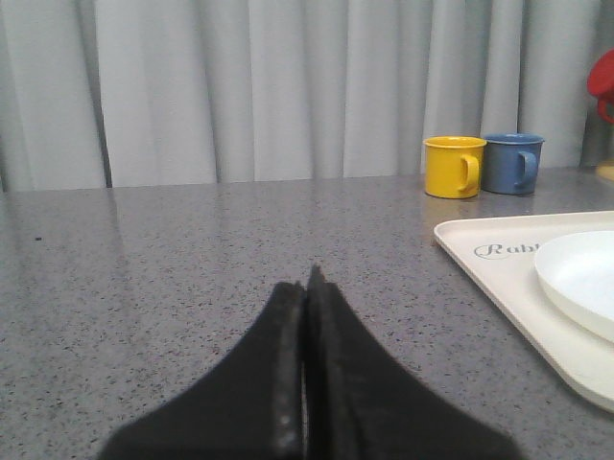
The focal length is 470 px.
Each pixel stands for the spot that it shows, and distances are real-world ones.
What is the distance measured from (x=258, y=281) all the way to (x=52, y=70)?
1.515ft

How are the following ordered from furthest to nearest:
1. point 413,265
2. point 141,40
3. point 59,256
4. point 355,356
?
1. point 141,40
2. point 59,256
3. point 413,265
4. point 355,356

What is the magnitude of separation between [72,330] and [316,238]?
232 mm

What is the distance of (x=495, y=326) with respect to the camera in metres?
0.309

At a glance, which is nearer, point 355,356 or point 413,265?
point 355,356

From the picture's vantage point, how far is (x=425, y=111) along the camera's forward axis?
2.303 feet

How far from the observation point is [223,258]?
432 millimetres

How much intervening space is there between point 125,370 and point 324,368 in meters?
0.233

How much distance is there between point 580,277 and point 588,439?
17.5 cm

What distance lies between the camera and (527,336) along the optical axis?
0.289 meters

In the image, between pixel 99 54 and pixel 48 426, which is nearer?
pixel 48 426

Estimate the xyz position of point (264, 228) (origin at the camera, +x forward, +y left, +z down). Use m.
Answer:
(0.507, 0.047, 0.021)

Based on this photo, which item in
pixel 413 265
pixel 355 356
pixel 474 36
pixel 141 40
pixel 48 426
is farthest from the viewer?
pixel 474 36

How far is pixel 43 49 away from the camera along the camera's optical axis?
0.625 meters

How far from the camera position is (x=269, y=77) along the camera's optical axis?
66.1 centimetres

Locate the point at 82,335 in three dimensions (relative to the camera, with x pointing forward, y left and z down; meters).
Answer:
(0.316, 0.150, 0.085)

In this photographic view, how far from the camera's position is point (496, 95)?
2.287ft

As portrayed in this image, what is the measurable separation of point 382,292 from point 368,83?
40.0 cm

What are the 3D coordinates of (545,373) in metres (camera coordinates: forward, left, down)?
(0.263, -0.132, 0.091)

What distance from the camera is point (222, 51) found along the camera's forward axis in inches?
25.97

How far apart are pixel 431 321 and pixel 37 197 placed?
0.578 m

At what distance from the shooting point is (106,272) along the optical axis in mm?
411
